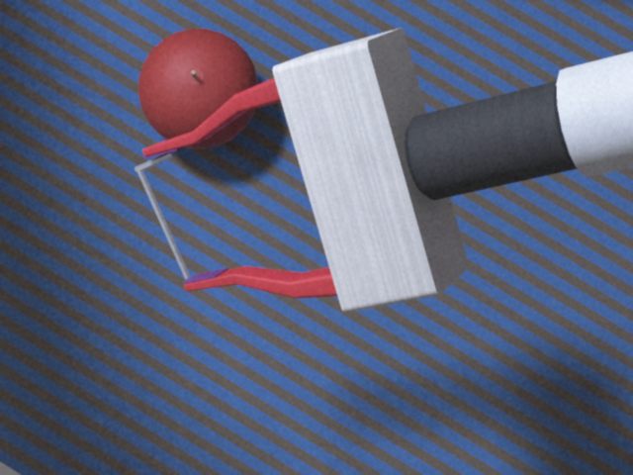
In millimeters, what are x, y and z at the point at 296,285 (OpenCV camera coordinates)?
(-10, 23, 746)

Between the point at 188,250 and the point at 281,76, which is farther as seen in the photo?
the point at 188,250

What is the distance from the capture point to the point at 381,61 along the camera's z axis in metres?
0.69

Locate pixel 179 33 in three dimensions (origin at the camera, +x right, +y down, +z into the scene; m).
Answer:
(-0.086, -0.129, 0.963)

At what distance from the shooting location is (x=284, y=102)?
706mm

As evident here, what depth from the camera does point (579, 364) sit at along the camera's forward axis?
991 millimetres

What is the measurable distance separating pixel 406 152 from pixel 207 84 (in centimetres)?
27.1

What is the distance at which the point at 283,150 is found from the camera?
3.306 ft

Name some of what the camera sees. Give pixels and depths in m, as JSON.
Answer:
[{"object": "hex key", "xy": [156, 208], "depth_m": 0.774}]

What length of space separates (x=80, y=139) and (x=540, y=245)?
12.21 inches

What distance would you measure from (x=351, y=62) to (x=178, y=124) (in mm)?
280

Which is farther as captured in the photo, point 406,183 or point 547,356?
point 547,356

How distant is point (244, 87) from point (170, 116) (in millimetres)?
50

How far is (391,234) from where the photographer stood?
70.2 cm

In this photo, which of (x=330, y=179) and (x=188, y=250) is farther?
(x=188, y=250)

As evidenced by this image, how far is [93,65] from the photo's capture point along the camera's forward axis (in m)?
1.01

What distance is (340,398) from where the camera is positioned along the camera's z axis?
3.239 ft

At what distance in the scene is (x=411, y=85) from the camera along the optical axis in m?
0.72
